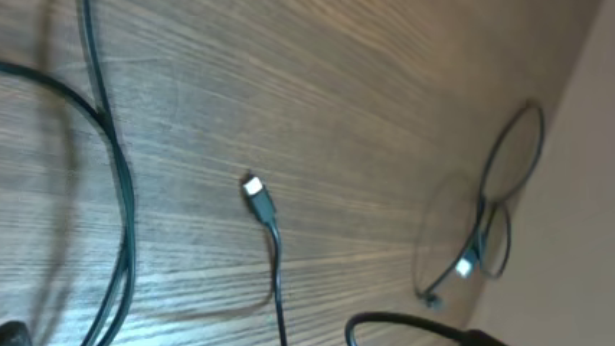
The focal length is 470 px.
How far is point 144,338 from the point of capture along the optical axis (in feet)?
0.620

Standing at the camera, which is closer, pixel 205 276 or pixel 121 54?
pixel 121 54

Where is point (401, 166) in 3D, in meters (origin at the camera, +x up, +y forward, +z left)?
(0.004, 0.318, -0.060)

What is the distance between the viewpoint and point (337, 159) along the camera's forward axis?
0.842 feet

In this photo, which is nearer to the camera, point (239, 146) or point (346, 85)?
point (239, 146)

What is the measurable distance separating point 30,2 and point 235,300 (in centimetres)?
16.1

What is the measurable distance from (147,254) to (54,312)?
39 mm

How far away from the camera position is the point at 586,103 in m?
0.573

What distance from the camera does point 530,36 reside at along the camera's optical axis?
0.421 m

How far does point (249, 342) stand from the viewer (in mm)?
250

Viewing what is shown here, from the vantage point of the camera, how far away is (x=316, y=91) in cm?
22.4

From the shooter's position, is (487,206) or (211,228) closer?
(211,228)

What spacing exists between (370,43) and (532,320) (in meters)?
0.478

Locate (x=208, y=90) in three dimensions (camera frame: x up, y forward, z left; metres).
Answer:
(0.031, 0.174, 0.038)

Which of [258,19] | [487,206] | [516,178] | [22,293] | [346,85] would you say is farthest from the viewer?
[516,178]

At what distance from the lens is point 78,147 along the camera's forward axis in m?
0.141

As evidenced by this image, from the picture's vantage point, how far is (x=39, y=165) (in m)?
0.133

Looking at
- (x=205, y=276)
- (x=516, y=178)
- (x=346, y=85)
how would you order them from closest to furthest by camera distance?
1. (x=205, y=276)
2. (x=346, y=85)
3. (x=516, y=178)

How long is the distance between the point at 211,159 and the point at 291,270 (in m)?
0.098

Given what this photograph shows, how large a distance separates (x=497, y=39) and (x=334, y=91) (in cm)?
19.5

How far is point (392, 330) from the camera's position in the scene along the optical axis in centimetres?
41.4

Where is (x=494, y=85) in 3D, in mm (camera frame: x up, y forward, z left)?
(70, 397, -148)
